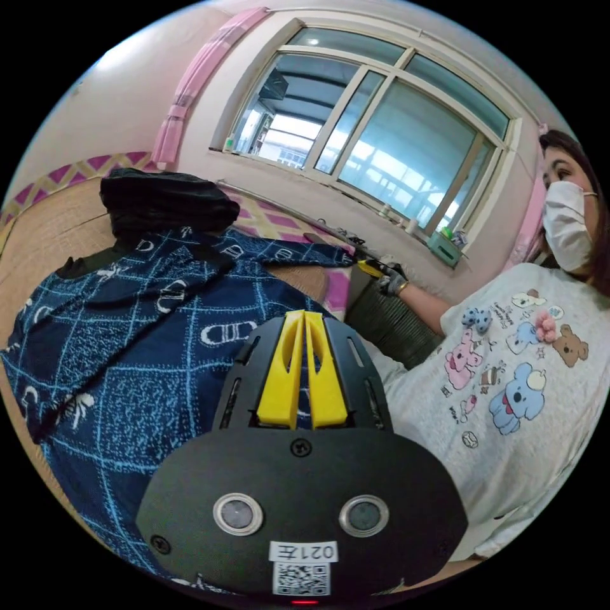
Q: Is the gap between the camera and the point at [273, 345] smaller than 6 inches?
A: Yes.
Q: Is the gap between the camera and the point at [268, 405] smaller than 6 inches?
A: Yes.
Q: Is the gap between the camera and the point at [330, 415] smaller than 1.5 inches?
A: No.
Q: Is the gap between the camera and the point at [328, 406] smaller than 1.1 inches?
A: No.
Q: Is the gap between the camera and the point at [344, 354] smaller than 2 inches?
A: No.
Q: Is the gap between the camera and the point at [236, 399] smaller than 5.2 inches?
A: Yes.
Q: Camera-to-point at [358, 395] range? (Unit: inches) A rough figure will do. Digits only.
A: 3
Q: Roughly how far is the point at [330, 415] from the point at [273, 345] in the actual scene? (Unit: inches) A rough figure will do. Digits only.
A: 2
